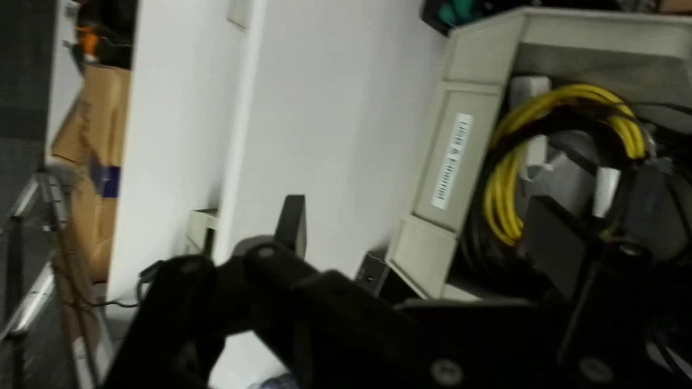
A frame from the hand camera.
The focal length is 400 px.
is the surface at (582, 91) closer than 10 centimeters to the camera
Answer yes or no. no
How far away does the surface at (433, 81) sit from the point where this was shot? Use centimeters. 33.5 centimeters
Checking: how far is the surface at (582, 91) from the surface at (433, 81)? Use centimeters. 11.2 centimeters
